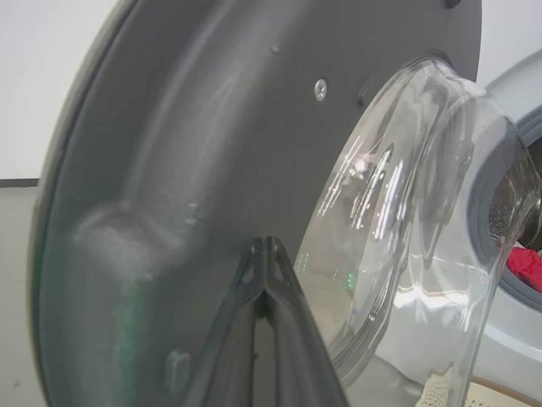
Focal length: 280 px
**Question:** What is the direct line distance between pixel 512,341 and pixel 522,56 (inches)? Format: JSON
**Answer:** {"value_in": 17.4}

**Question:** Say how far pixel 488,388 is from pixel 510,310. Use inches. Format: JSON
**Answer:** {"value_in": 6.2}

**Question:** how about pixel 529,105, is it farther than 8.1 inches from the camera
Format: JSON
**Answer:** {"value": true}

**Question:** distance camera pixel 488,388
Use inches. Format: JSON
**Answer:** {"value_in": 18.0}

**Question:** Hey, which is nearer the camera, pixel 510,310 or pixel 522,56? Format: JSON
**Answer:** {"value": "pixel 522,56"}

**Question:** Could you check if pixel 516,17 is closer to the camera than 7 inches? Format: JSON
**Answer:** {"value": false}

